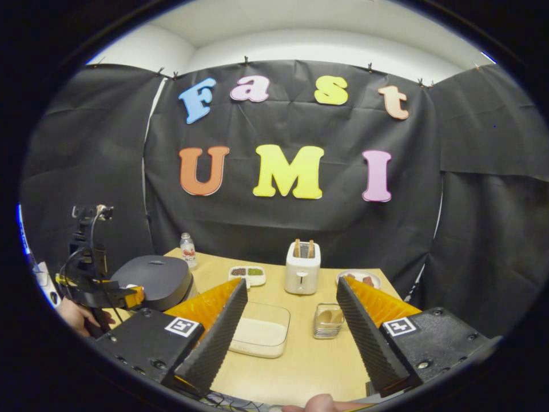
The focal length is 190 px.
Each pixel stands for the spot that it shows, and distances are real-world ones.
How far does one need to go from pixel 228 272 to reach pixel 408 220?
3.323 feet

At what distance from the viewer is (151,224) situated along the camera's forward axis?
1027mm

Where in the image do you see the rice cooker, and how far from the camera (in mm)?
(155,281), 358 mm

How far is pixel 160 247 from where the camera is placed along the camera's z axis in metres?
1.057

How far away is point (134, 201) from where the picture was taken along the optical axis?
0.859 metres

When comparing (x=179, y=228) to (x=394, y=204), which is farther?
(x=179, y=228)

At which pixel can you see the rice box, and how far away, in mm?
(259, 336), 393 mm

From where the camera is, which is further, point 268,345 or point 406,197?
point 406,197

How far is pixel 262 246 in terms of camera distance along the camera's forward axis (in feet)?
3.203

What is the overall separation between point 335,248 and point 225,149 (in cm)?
85.9

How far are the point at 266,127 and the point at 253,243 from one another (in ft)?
2.377

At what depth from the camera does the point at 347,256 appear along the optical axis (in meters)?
0.923

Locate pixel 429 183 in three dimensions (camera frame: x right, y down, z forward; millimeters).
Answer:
(915, -158, 801)

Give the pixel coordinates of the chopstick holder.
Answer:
(328,320)

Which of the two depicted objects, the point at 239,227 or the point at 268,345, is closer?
the point at 268,345

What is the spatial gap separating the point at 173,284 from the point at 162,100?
4.129 ft

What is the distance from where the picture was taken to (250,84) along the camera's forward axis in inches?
34.85

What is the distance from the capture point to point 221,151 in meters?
0.954

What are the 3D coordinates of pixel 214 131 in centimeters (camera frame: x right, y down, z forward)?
(-35.7, -48.7, 94.4)

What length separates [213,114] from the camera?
3.048 feet
